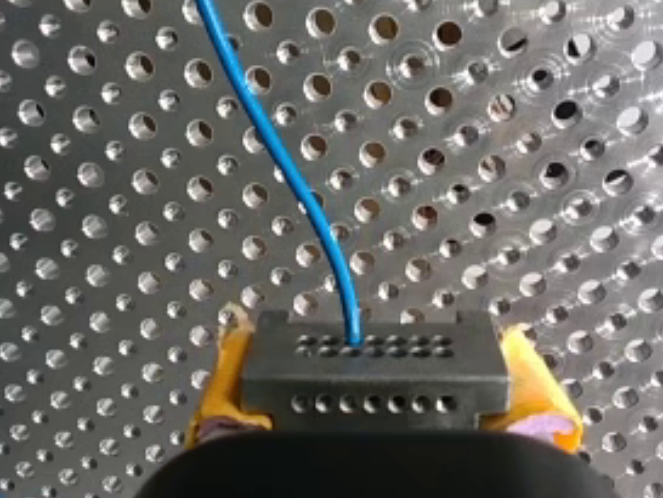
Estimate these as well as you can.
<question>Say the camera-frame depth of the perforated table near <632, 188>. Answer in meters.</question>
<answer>0.235 meters.</answer>
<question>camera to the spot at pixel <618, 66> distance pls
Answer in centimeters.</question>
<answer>22.1 centimeters.</answer>
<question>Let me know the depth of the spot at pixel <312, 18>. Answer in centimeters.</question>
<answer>23.2 centimeters.</answer>
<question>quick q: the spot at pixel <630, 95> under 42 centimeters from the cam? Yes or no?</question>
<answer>Yes.</answer>
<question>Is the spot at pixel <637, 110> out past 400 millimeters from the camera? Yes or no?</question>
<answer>No.</answer>
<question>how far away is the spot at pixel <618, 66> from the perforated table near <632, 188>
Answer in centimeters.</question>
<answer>4.0 centimeters.</answer>
